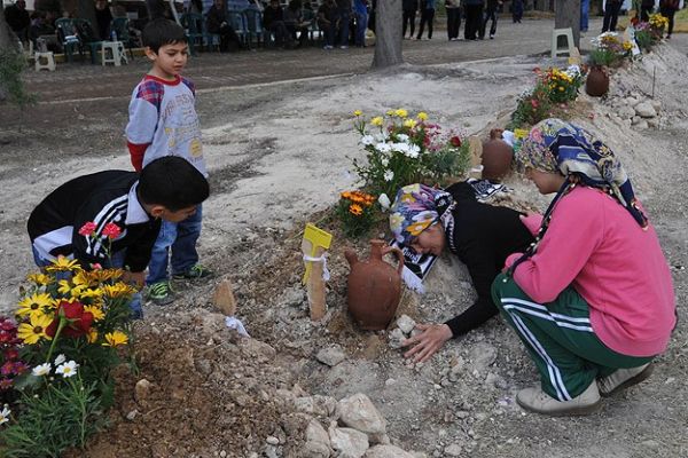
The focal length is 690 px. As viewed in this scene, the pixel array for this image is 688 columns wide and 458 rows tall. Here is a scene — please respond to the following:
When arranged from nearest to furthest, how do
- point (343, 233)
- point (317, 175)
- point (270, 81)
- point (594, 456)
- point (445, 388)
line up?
point (594, 456) < point (445, 388) < point (343, 233) < point (317, 175) < point (270, 81)

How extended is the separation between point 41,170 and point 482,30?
16.1 metres

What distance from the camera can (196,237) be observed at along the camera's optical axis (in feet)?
13.8

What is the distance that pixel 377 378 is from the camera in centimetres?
328

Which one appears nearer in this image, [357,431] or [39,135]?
[357,431]

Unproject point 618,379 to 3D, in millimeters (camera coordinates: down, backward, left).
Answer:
(663, -3031, -1208)

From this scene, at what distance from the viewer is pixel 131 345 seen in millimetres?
2350

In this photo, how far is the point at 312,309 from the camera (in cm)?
352

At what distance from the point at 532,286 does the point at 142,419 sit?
60.5 inches

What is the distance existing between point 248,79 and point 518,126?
24.4 ft

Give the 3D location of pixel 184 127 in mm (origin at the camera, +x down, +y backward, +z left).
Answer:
(-572, -3887, 902)

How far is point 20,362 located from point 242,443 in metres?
0.75

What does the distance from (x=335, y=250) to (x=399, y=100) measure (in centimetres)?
646

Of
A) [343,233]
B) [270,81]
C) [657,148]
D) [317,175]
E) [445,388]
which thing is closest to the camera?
[445,388]

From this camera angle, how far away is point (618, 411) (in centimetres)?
305

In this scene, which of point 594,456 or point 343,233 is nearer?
point 594,456

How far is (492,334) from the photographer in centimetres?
353

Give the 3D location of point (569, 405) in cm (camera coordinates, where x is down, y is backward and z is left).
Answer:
(76, -296, -97)

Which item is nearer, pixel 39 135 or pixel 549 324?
pixel 549 324

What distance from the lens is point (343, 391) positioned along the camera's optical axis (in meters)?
3.21

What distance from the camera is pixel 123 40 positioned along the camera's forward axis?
54.6ft

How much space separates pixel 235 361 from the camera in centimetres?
277

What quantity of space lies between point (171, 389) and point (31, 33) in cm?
1562
